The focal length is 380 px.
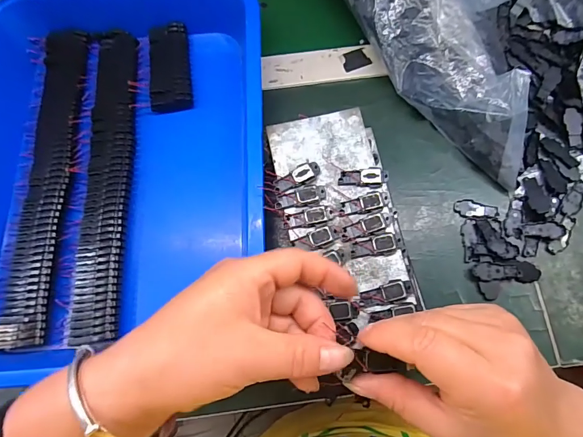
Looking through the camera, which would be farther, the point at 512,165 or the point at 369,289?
the point at 512,165

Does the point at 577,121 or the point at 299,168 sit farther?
the point at 577,121

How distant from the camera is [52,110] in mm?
390

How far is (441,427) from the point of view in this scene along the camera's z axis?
0.597ft

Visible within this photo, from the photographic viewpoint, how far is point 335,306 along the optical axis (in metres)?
0.27

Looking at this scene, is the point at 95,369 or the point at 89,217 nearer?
the point at 95,369

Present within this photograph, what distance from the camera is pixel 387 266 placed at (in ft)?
0.90

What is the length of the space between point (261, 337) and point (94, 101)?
12.84 inches

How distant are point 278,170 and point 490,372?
21.0 cm

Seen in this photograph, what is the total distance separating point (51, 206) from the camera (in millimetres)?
354

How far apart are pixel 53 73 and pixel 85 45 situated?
4.6 cm

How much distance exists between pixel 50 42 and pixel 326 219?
13.88 inches

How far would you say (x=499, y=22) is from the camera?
0.38 meters

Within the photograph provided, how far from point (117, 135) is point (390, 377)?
32.1 centimetres

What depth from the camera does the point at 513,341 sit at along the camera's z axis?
0.17 metres

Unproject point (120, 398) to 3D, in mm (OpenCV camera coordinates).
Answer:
(-76, 81, 175)

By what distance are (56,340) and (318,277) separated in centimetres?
24.8

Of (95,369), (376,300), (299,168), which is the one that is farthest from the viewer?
(299,168)

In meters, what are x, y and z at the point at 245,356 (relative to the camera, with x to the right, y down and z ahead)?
(-0.021, 0.065, 0.178)

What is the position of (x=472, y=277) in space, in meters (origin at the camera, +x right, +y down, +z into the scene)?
(0.156, 0.051, 0.311)

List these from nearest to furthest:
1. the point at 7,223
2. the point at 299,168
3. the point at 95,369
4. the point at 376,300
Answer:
the point at 95,369
the point at 376,300
the point at 299,168
the point at 7,223

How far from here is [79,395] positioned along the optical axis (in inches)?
6.96

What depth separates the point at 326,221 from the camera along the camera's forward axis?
11.38 inches
